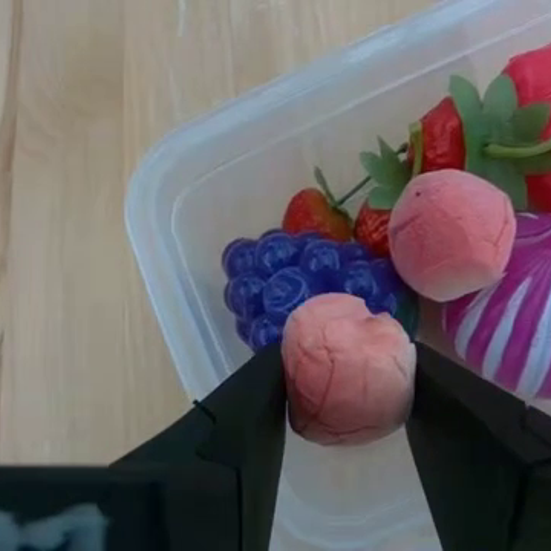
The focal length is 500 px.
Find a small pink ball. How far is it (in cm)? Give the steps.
Location: (348, 349)
Edges: (348, 296), (348, 444)
Size in pixels = 444 - 296 = 148 px
Physical size ≈ 2.7 cm
Depth = focal length * physical size / size in pixels = 500 * 2.7 / 148 = 9.1 cm
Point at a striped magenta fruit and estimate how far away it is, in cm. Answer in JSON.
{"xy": [548, 331], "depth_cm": 11.6}
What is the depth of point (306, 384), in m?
0.09
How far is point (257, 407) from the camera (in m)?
0.07
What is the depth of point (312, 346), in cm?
8.9
